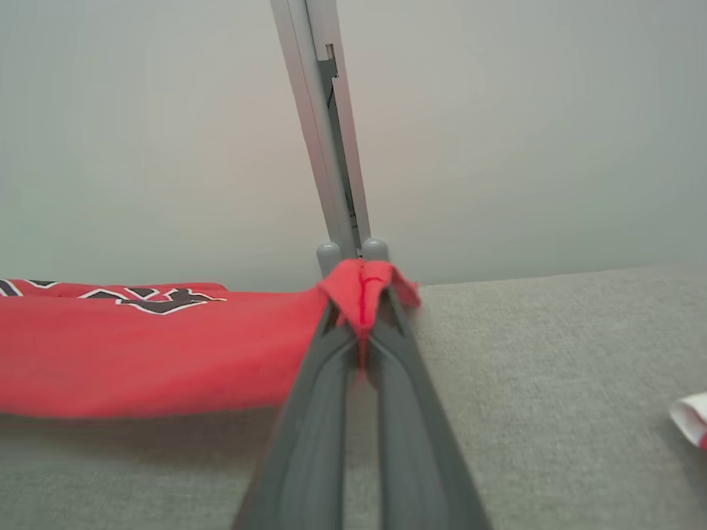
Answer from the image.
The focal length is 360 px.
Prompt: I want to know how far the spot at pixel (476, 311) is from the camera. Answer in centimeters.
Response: About 23.9 centimeters

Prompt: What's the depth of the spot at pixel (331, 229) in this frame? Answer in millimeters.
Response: About 542 millimeters

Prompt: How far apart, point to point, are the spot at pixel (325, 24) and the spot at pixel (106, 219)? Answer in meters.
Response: About 0.450 meters

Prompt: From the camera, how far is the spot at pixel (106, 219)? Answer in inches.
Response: About 22.7 inches

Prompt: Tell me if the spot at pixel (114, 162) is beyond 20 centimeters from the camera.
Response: Yes

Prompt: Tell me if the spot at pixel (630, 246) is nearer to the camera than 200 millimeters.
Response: No

